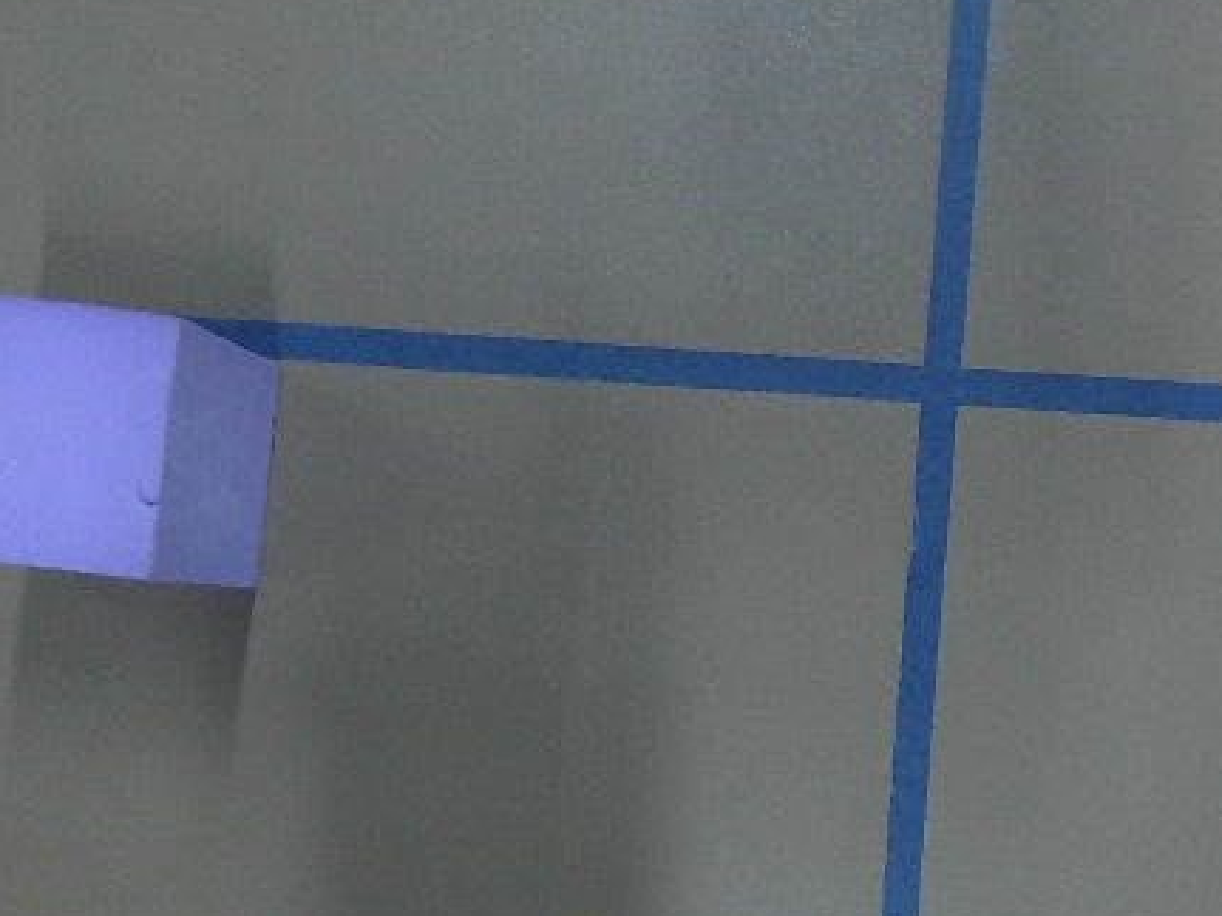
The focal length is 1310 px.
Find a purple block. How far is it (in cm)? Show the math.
Position in the image: (83, 435)
Endpoints: (71, 572), (102, 308)
Size in pixels = √((102 - 71)² + (572 - 308)²) = 266 px
Actual size ≈ 6.0 cm
Distance = focal length × actual size / size in pixels = 1310 × 6.0 / 266 = 29.5 cm
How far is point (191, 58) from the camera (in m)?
0.357
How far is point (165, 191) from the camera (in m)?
0.357
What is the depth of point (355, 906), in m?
0.356
